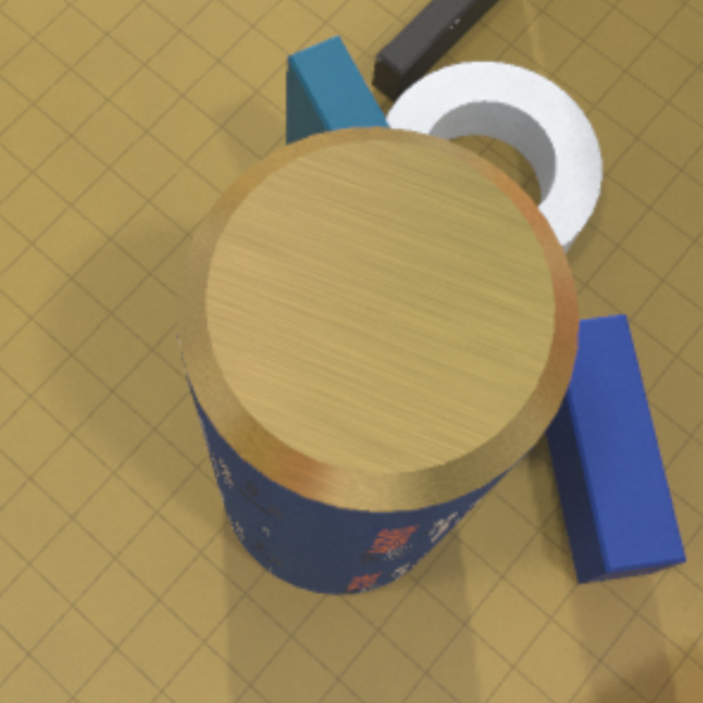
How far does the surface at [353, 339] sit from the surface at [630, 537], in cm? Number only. 12.4
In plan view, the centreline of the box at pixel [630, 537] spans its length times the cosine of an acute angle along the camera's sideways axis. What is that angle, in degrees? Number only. 81
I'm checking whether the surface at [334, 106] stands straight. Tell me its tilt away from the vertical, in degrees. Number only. 89
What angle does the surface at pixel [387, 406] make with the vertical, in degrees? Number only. 90
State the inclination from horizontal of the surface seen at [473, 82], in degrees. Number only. 0
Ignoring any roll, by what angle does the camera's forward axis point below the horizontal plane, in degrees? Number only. 74
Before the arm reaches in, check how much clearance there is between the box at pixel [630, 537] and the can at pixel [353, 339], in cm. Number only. 2.3
